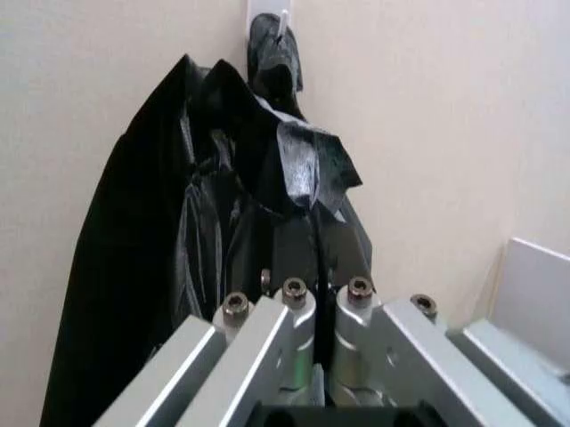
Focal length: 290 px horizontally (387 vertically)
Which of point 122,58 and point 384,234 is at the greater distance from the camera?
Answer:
Point 384,234 lies farther out.
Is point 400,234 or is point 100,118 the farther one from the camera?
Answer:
Point 400,234 is farther.
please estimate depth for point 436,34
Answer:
431 millimetres or so.
